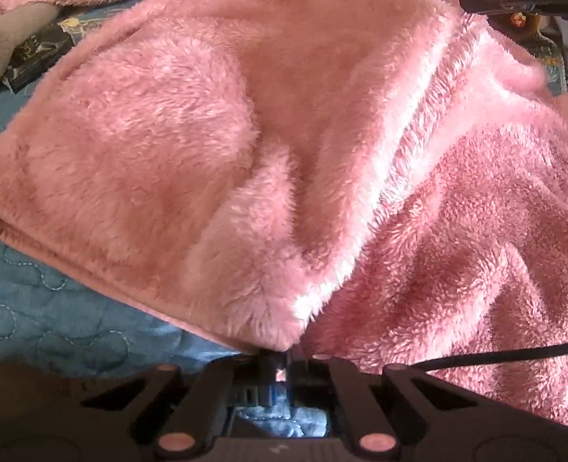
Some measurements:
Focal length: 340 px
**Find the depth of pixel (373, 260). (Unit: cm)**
It's roughly 15.4cm from the lens.

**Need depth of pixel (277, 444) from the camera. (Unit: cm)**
5.6cm or so.

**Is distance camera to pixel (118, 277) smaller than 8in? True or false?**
True.

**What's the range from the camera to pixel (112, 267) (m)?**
Roughly 0.129m from the viewpoint.

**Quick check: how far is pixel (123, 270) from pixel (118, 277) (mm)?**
I'd say 4mm.

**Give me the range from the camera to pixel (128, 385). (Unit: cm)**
7.7cm from the camera.

